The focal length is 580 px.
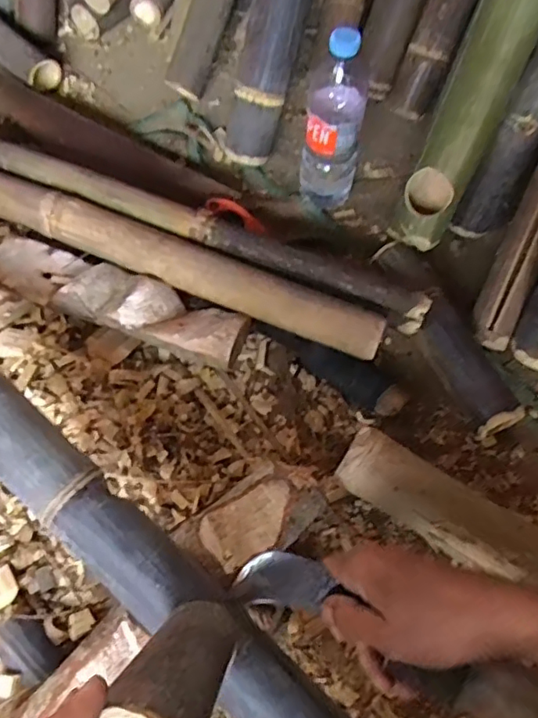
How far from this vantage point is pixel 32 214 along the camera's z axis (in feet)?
2.215

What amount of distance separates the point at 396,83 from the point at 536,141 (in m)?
0.260

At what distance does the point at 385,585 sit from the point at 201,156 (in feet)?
2.061

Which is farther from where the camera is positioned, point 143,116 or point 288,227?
point 143,116

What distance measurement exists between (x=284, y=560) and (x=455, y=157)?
489 mm

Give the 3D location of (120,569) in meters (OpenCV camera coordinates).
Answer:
(-0.116, 0.166, 0.453)

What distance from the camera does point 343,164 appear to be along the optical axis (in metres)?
0.717

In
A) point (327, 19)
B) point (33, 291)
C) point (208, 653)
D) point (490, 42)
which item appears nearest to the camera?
point (208, 653)

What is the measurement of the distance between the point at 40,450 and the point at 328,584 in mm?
257

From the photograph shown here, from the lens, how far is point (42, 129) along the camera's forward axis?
2.560 feet

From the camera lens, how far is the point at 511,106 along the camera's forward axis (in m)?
0.642

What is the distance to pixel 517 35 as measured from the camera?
58.1 centimetres

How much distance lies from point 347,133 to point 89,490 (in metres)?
0.489

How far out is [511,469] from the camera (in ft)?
2.041

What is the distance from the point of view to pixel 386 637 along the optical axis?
14.31 inches

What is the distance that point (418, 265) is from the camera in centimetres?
69.0

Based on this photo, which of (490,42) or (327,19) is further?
(327,19)

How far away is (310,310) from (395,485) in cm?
19.7

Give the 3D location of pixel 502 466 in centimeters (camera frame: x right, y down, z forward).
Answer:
(25.3, 11.6, 62.4)

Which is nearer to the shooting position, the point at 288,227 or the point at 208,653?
the point at 208,653

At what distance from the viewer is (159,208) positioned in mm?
670

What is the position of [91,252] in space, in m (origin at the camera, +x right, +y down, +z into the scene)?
(-0.208, -0.125, 0.678)

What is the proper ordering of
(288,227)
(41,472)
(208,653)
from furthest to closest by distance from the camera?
1. (288,227)
2. (41,472)
3. (208,653)
